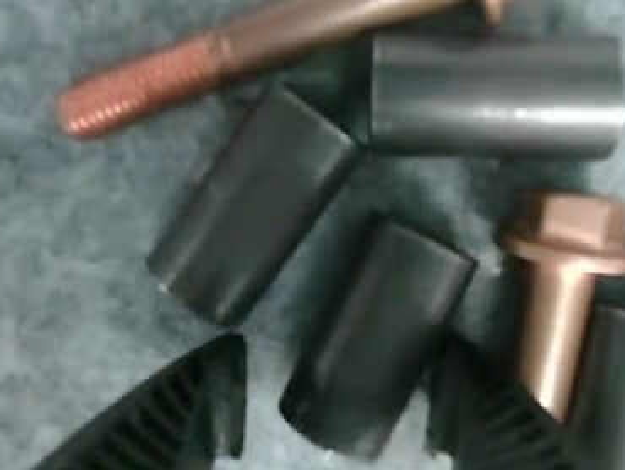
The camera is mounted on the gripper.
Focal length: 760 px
3D distance between point (438, 464) and the sleeve at (379, 337) (meters)	0.03
measured depth of point (58, 191) (meters)	0.12
depth of point (546, 435) (meters)	0.10
measured distance point (392, 110) to point (318, 293) (meters)	0.03
spatial distance point (58, 191) to point (546, 435) (meters)	0.08
the sleeve at (379, 337) camera depth (meters)	0.11
point (105, 87) distance from point (217, 38) (meters)	0.02
